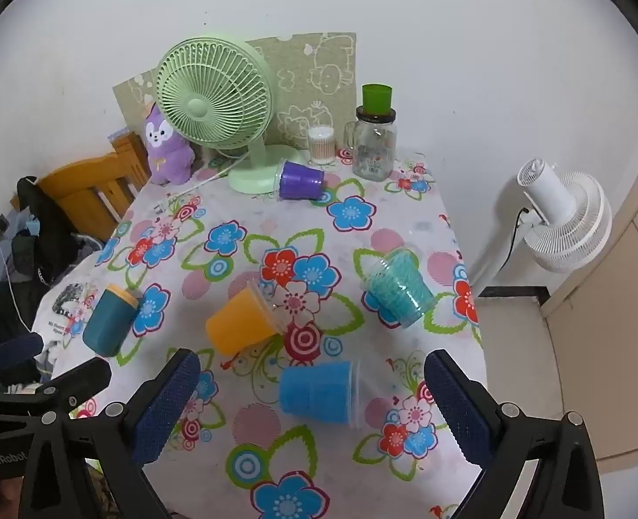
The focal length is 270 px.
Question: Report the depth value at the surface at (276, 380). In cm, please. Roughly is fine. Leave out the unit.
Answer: 30

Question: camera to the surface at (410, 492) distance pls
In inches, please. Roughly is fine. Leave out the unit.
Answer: 8

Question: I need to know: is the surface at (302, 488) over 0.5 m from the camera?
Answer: no

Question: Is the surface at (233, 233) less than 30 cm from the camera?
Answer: no

